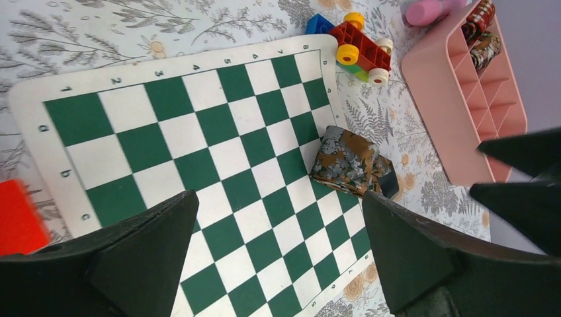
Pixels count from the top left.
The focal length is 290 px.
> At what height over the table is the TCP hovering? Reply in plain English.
The tips are 155 mm up.
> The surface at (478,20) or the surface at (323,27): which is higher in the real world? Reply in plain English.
The surface at (478,20) is higher.
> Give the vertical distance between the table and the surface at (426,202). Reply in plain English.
It's 0 mm up.
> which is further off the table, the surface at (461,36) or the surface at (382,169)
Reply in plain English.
The surface at (461,36) is higher.
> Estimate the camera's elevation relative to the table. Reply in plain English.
It's 279 mm up.
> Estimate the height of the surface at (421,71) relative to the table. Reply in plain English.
Its height is 37 mm.
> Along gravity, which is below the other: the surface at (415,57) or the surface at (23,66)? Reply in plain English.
The surface at (23,66) is lower.
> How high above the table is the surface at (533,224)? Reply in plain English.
It's 219 mm up.
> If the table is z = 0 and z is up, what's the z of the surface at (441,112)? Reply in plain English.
It's 42 mm up.
